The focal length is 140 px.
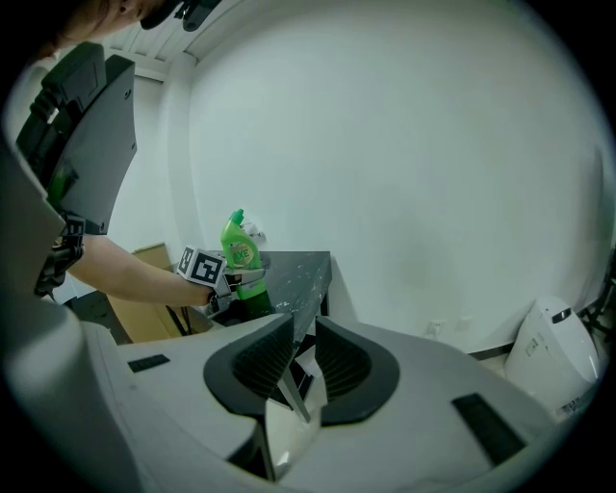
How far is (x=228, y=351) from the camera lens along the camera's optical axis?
5.3 cm

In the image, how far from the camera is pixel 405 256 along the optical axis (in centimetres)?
54.9

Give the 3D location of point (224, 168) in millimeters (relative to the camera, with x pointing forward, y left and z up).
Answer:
(765, 505, 472)

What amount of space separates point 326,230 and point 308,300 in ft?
1.124

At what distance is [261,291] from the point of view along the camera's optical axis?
0.385 metres

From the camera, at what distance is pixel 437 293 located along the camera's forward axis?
0.527m

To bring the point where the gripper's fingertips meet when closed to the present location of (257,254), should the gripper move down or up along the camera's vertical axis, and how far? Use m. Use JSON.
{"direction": "up", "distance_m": 0.027}

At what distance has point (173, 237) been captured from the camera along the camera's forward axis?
0.879 meters

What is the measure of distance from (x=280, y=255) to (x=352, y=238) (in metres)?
0.350

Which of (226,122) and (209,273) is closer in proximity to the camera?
(209,273)

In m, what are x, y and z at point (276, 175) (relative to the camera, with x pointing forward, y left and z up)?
(0.662, 0.147, 0.337)

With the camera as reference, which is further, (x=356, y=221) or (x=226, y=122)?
(x=226, y=122)

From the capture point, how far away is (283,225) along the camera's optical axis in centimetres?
72.9

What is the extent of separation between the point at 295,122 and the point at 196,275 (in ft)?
2.328

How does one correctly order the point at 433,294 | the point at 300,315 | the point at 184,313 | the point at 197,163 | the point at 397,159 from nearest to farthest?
the point at 184,313 → the point at 300,315 → the point at 397,159 → the point at 433,294 → the point at 197,163

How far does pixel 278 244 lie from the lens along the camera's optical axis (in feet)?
2.541

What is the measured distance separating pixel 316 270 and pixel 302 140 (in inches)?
22.01

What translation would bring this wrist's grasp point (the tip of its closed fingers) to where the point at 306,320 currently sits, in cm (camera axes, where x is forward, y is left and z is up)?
(29.3, -0.6, -16.8)

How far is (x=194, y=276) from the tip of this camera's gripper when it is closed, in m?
0.248

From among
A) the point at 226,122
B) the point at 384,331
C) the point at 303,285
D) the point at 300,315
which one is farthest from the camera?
the point at 226,122

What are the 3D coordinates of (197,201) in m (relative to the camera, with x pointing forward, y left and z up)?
(0.946, 0.841, 0.333)

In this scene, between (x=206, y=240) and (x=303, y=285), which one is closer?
(x=303, y=285)

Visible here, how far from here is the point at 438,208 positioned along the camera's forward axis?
0.445 m

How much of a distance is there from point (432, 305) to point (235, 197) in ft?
3.995

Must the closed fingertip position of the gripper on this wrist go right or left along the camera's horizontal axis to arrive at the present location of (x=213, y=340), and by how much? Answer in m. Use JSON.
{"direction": "left", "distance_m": 0.041}

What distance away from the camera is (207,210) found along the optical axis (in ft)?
3.035

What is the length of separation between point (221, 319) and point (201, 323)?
0.126 metres
